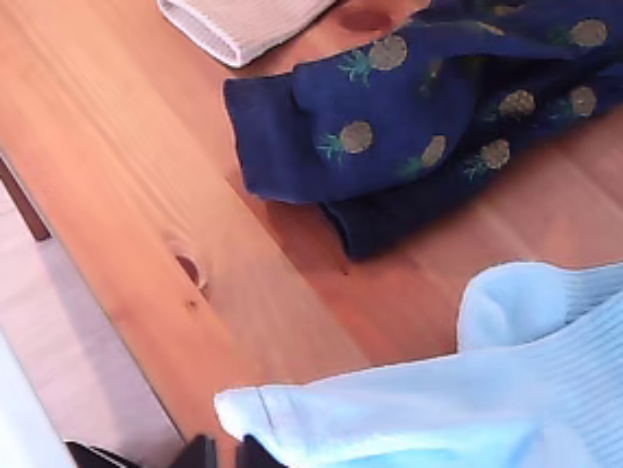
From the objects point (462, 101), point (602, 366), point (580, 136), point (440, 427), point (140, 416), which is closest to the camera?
point (440, 427)

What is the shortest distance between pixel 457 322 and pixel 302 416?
0.11 metres

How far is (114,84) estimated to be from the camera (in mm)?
525

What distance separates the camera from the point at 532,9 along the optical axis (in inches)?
19.17

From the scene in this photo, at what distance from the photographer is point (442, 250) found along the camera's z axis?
46.9cm

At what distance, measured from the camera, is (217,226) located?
0.48 metres

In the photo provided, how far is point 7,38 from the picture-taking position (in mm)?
545

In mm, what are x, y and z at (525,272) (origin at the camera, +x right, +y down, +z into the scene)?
(90, 16, 433)

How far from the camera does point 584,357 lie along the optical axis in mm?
427

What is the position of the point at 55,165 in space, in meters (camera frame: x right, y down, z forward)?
(-0.132, -0.036, 0.501)

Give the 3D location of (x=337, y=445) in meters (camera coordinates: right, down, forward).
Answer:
(0.010, 0.078, 0.368)

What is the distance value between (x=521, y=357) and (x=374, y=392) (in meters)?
0.07

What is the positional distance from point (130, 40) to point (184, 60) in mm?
35

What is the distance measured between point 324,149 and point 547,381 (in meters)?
0.14

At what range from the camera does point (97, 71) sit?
530 millimetres

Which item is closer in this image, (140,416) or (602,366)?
(602,366)

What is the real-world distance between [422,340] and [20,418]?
180 millimetres

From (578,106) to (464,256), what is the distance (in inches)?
3.47

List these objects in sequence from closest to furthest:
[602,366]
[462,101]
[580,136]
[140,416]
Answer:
[602,366], [462,101], [580,136], [140,416]

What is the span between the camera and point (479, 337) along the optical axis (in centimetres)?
41.3

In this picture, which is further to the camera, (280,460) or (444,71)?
(444,71)

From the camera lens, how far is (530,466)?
385 mm

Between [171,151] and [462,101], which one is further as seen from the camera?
[171,151]
